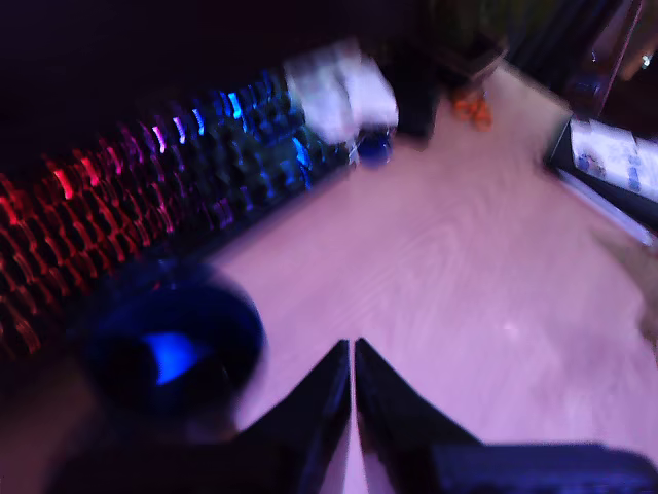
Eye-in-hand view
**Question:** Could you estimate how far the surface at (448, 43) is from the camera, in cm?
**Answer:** 53.2 centimeters.

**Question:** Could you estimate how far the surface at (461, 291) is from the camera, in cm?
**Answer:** 41.0 centimeters.

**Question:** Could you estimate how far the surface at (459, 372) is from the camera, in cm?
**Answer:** 36.3 centimeters.

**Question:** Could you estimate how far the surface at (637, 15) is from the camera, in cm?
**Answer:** 124.1 centimeters.

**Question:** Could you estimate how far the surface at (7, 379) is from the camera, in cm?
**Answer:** 25.0 centimeters.

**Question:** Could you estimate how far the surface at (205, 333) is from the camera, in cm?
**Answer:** 28.3 centimeters.

